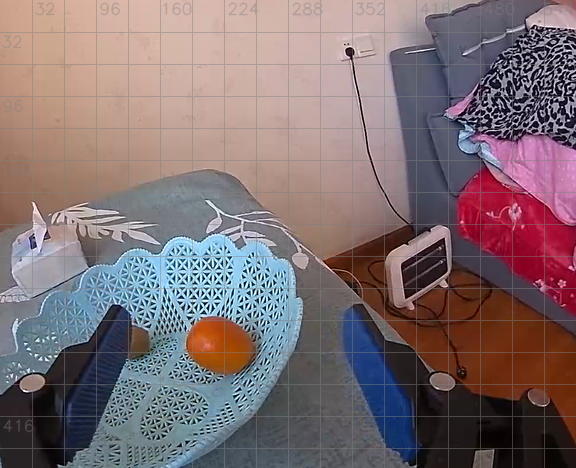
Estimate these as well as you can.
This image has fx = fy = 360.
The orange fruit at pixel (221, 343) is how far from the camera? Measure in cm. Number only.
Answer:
20.4
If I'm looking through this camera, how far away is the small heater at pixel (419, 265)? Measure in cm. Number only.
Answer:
125.9
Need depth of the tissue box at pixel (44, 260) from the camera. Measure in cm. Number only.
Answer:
34.9
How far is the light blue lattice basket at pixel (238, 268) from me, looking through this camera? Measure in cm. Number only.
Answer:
26.1
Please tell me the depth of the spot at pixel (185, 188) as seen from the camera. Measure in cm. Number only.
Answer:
54.7
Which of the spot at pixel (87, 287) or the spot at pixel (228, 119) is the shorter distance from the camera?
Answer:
spot at pixel (87, 287)
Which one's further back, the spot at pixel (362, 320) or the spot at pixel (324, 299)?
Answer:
spot at pixel (324, 299)
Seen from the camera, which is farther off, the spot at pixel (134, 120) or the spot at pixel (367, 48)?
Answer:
spot at pixel (367, 48)
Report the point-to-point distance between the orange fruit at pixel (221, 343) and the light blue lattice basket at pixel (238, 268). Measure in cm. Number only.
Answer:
7.0
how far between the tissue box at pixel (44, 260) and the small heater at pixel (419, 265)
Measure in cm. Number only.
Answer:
119.2
